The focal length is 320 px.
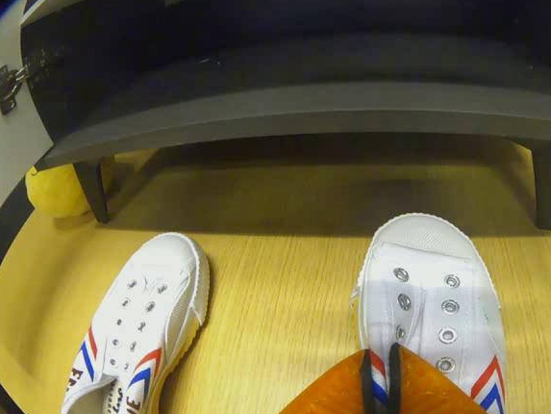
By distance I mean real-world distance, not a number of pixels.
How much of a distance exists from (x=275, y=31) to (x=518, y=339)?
1.457ft

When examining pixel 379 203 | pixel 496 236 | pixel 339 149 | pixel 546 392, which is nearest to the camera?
pixel 546 392

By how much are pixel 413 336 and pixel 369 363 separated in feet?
0.102

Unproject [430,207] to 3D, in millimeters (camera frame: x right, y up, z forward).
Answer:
(127, 0, 232)

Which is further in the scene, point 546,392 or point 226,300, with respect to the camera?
point 226,300

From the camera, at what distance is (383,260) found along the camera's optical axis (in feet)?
0.497

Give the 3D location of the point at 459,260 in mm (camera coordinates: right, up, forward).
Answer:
(100, -34, 145)

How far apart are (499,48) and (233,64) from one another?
26.5 cm

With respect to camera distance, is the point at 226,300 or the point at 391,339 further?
the point at 226,300

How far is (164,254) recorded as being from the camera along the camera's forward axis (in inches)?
8.74

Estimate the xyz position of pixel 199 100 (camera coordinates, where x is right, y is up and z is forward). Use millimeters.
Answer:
(-60, 84, 205)

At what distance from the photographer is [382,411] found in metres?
0.080

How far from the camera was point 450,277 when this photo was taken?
0.140 meters

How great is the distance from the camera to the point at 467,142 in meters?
0.289

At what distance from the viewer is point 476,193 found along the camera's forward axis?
23.1 centimetres

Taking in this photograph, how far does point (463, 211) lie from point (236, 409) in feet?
0.798

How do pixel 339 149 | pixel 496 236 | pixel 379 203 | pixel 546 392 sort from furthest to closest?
pixel 339 149, pixel 379 203, pixel 496 236, pixel 546 392

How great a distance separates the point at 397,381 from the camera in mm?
92

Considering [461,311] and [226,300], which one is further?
[226,300]

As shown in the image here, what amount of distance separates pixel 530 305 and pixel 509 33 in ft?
1.154

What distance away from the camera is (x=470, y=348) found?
109mm

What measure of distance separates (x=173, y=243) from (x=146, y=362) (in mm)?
105

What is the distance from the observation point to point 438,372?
0.094 metres
